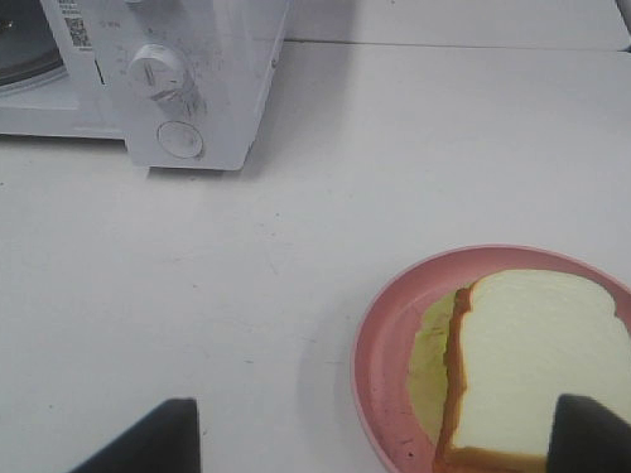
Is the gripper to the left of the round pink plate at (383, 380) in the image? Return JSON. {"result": true}
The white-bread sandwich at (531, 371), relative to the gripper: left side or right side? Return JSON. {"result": "right"}
